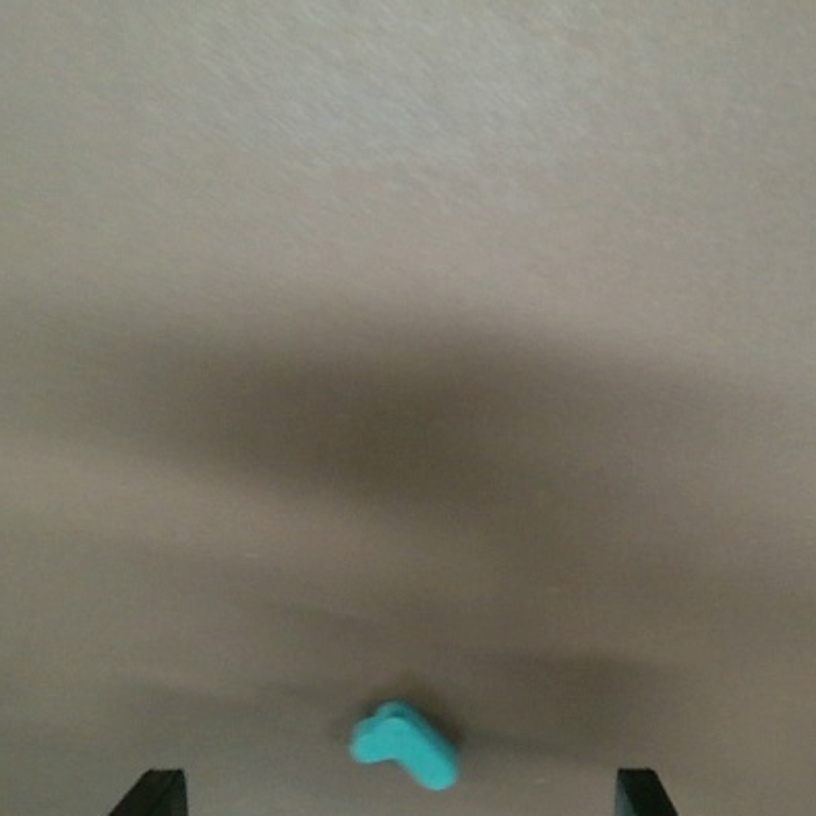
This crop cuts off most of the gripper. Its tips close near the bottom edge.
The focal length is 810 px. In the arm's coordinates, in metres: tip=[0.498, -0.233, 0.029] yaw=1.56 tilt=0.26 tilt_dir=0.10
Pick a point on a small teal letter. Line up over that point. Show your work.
Small teal letter: pixel (404, 746)
Where the gripper would land: (405, 687)
Offset right in the picture ≈ -0.001 m
Offset up in the picture ≈ -0.013 m
Picture right, in the arm's axes = (cos(yaw), sin(yaw)) = (cos(1.56), sin(1.56)) = (0.011, 1.000)
Picture up, in the arm's axes = (-sin(yaw), cos(yaw)) = (-1.000, 0.011)
Move = offset right × picture right + offset up × picture up = -0.001 × (0.011, 1.000) + (-0.013) × (-1.000, 0.011) = (0.013, -0.001) m
New position = tip + move = (0.498, -0.233) + (0.013, -0.001) = (0.511, -0.234) m
Length of the move = √(0.013² + (-0.001)²) = 0.013 m
Already lined up (within 0.02 m)? 0.013 < 0.02, so yes
